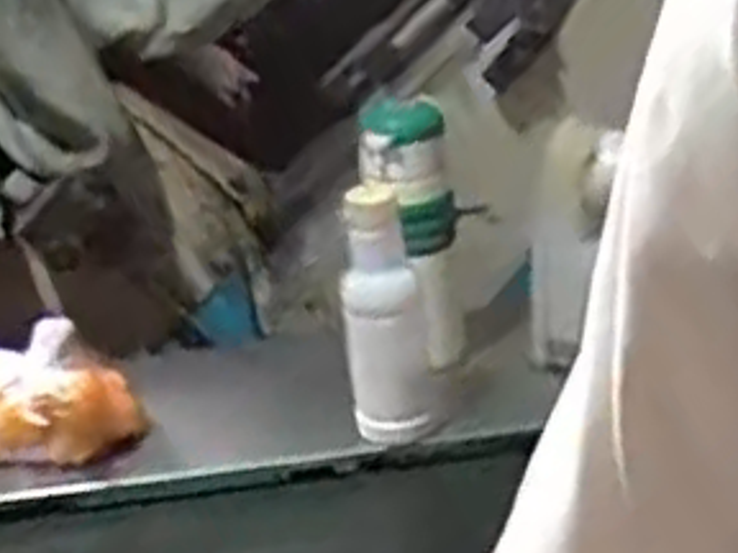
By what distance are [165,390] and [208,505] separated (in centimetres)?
11.9

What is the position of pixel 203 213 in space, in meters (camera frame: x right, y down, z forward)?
(-0.179, -0.068, 1.614)

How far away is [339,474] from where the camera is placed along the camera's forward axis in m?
1.169

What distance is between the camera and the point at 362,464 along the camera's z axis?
1.169 m

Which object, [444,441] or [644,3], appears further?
[644,3]

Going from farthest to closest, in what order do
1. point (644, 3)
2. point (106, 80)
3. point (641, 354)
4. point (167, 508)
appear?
point (106, 80)
point (644, 3)
point (167, 508)
point (641, 354)

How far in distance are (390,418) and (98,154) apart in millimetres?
539

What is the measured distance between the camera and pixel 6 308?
5.555 feet

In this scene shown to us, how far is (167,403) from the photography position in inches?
47.66

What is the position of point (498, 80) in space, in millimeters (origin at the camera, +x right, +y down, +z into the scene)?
(118, -179, 1356)

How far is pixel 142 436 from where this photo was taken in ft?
3.884

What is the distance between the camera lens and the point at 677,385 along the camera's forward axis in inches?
13.92

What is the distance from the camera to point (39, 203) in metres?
1.544

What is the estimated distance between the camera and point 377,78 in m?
1.581

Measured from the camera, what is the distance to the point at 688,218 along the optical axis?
0.325 meters

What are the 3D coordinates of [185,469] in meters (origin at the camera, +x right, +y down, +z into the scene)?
(-0.146, 0.155, 1.184)

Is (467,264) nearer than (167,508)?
No

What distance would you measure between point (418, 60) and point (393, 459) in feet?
1.715

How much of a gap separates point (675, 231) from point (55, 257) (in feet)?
3.912

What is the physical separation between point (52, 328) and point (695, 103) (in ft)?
3.423

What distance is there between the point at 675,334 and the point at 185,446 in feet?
2.908

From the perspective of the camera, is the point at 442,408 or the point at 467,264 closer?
the point at 442,408

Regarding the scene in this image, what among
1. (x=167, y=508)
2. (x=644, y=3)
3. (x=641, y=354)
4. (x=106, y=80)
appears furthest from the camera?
(x=106, y=80)
